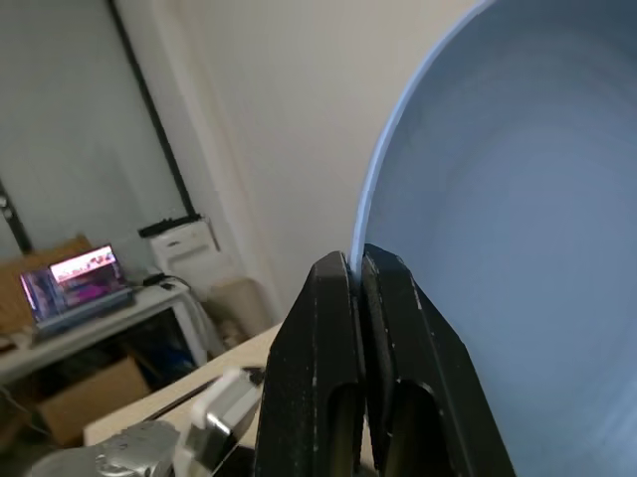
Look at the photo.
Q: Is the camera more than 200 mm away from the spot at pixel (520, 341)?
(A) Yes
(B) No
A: B
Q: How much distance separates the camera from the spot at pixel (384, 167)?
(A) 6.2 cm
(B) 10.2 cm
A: B
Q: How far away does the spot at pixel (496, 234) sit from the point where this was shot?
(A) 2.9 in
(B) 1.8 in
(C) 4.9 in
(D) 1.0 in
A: C
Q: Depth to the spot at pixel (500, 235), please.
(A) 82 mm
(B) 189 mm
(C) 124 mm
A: C
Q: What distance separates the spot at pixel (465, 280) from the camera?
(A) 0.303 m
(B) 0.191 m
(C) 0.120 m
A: C
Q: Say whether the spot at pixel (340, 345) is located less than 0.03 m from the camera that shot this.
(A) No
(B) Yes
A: A
